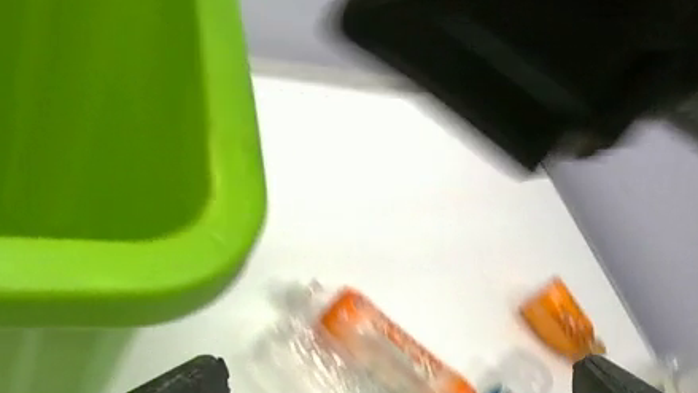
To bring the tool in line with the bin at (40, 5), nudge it left.
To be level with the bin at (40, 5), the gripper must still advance 27.0 cm.
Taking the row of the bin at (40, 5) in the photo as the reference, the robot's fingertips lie below it.
